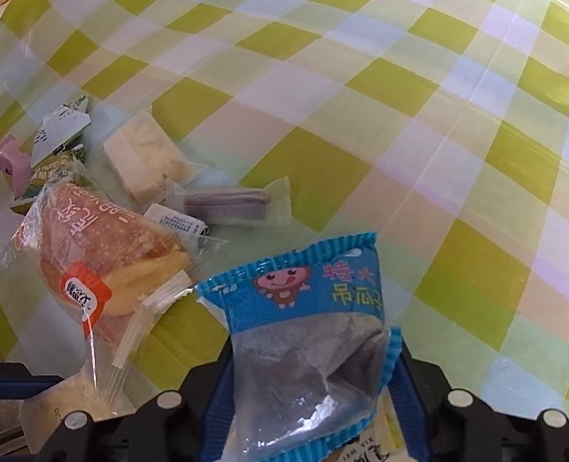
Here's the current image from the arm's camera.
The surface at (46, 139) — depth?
20 cm.

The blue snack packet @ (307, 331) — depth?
10 cm.

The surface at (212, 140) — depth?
21 cm.

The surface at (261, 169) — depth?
19 cm.

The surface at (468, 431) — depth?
6 cm.

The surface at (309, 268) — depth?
12 cm.

